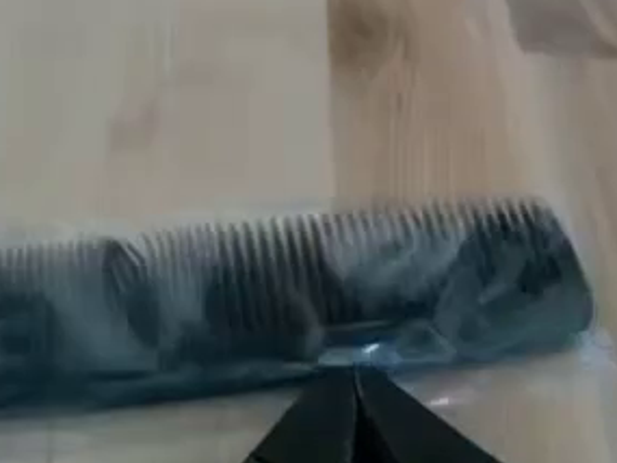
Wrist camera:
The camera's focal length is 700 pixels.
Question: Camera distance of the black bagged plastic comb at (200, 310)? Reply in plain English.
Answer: The black bagged plastic comb at (200, 310) sits 11.2 cm from the camera.

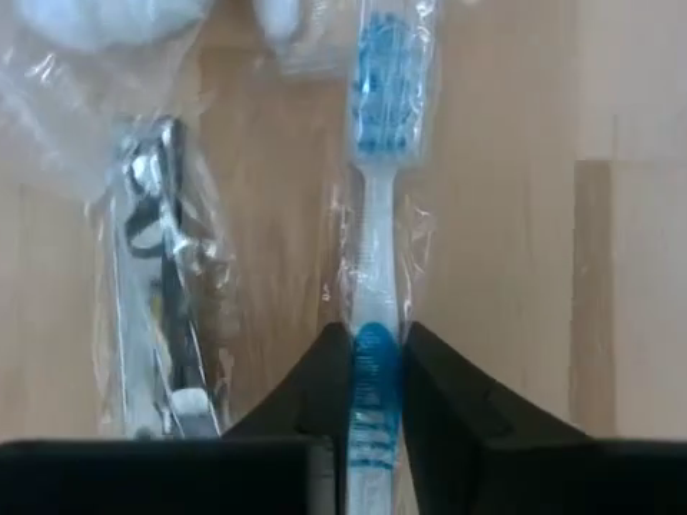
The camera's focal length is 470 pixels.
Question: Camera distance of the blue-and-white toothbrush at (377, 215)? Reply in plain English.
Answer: The blue-and-white toothbrush at (377, 215) sits 10.6 cm from the camera.

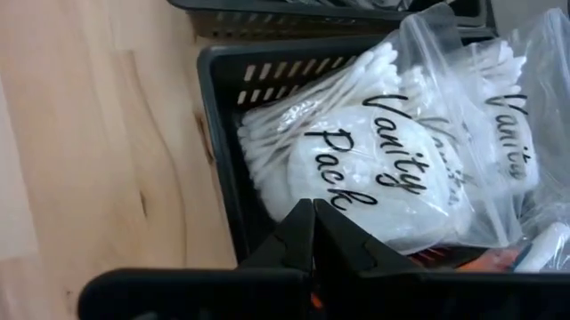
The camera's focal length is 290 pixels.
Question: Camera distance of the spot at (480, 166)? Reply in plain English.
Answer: The spot at (480, 166) sits 13.3 cm from the camera.

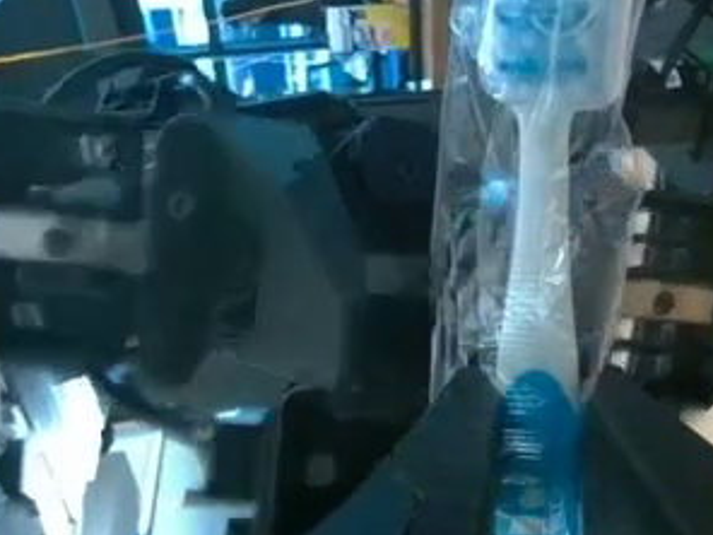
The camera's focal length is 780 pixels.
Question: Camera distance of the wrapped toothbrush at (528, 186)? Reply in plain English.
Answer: The wrapped toothbrush at (528, 186) sits 10.2 cm from the camera.

